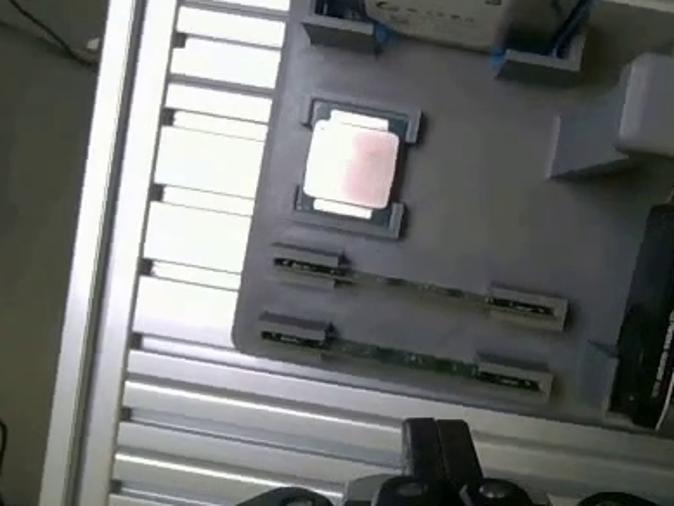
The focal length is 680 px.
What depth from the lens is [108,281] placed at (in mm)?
374

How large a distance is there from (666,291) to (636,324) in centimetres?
2.9

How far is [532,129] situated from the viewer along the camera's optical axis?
332 mm

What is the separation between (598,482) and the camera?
34.7 centimetres

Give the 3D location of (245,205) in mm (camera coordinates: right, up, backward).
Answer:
(-48, 25, -361)

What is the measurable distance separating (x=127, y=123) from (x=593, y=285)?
25.5cm

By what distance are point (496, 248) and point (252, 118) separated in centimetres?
14.2

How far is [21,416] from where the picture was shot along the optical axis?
129.1 cm

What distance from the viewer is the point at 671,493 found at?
34.3 cm

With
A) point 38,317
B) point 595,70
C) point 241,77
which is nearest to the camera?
point 595,70

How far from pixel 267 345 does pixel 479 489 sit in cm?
24.6

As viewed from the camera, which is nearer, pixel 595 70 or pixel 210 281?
pixel 595 70

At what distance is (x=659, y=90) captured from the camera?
0.20 meters

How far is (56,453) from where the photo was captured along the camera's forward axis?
37.3cm

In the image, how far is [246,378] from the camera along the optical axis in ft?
1.19

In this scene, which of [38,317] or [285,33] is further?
[38,317]

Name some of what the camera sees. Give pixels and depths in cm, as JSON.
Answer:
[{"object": "square silver processor", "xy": [349, 165], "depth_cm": 32.9}, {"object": "ram", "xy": [406, 352], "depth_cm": 34.5}]

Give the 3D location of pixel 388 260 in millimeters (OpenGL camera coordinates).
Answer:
(26, -4, -343)
